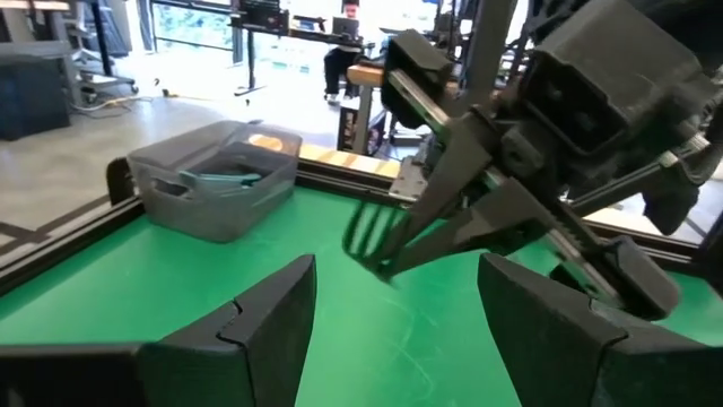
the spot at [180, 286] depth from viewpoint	0.35 m.
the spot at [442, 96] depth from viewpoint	0.20 m.
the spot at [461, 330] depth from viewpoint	0.35 m.
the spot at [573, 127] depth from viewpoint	0.15 m.
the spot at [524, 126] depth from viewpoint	0.17 m.
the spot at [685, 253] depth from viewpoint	0.50 m.
